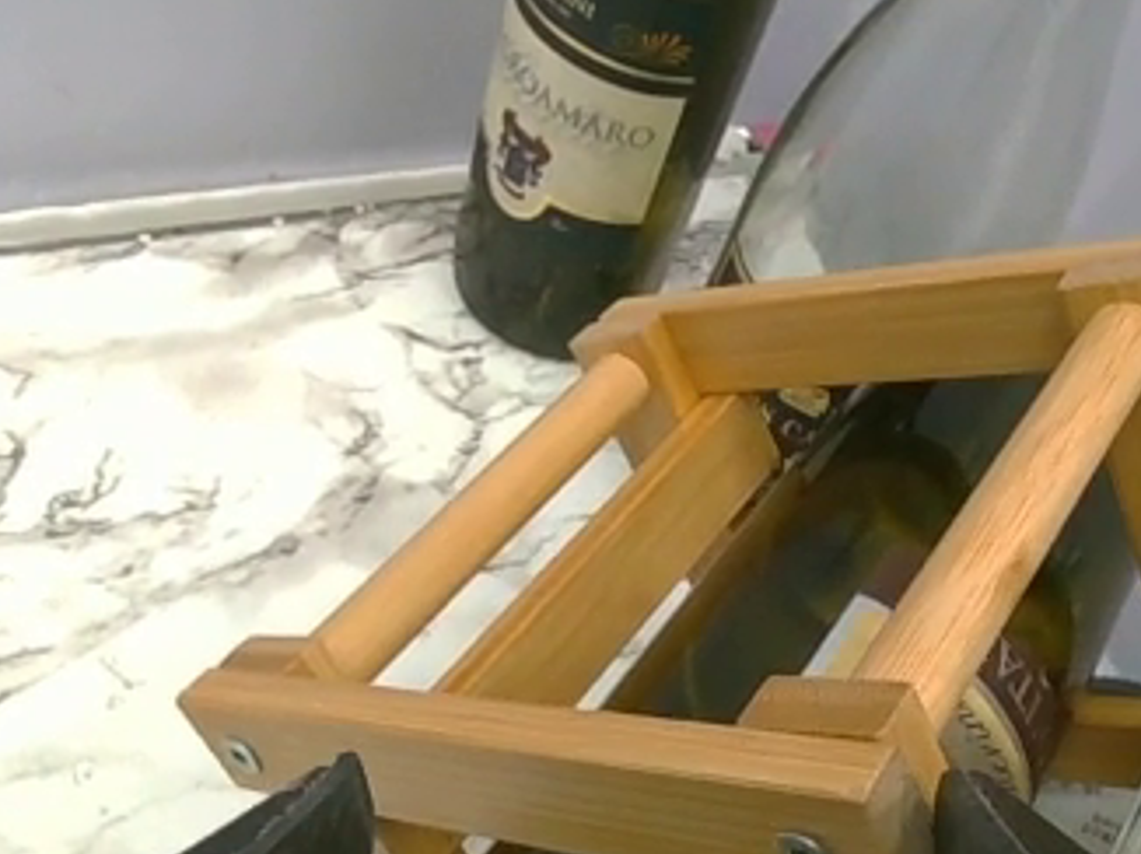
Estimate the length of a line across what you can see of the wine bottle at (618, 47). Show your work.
Physical size: about 7.0 cm
Opposite edges: (505, 21), (743, 76)
Size in pixels = sqrt((743 - 505)^2 + (76 - 21)^2) = 244 px
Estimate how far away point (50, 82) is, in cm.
42.3
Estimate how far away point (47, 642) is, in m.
0.371
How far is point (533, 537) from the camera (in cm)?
44.1
